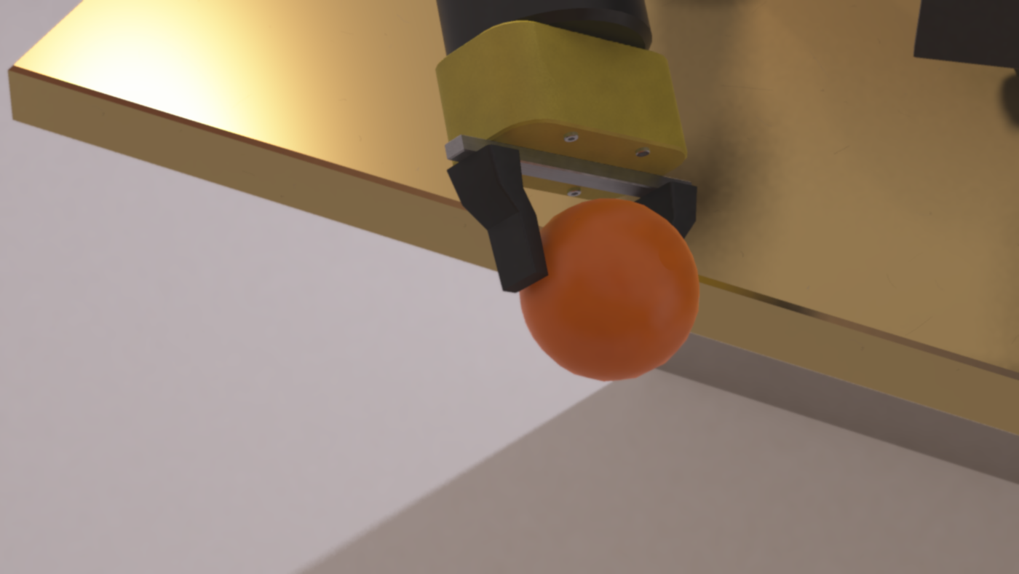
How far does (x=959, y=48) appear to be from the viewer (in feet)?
3.399

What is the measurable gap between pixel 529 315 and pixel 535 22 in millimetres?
98

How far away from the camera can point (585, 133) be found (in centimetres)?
89.8

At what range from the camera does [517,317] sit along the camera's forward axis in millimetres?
2389

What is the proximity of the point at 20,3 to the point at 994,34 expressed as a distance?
6.102 feet

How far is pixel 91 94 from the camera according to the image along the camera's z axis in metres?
1.145

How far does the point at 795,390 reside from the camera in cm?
228.7

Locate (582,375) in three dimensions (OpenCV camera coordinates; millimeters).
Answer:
(24, 29, 894)

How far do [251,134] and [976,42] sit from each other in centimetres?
30.0

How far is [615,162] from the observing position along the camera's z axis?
36.44 inches

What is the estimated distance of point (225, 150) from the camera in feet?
3.706

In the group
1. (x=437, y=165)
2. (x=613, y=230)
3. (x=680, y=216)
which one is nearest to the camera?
(x=613, y=230)

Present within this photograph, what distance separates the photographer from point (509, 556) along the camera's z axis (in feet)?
7.078

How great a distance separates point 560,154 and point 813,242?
0.655 feet

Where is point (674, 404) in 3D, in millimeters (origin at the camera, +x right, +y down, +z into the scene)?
(140, 100, 2306)

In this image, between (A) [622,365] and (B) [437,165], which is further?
(B) [437,165]

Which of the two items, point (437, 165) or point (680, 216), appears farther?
point (437, 165)

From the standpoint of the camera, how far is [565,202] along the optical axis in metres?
1.095

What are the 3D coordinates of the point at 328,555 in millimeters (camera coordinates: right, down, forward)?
(-143, 213, 2151)

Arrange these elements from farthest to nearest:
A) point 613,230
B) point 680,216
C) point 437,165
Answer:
point 437,165
point 680,216
point 613,230

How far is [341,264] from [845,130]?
133.2 centimetres

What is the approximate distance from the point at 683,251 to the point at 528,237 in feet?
0.172
